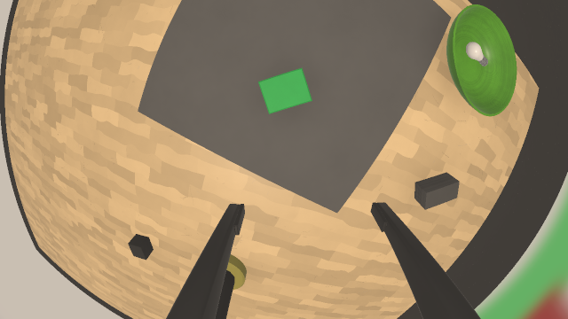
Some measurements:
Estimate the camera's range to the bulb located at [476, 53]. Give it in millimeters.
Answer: around 180mm
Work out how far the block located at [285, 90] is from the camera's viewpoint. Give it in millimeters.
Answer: around 202mm
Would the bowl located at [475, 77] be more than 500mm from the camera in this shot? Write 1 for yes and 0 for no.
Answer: 0
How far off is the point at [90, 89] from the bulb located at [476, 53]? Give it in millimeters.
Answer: around 578mm
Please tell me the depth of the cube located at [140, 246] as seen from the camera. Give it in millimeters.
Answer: around 303mm
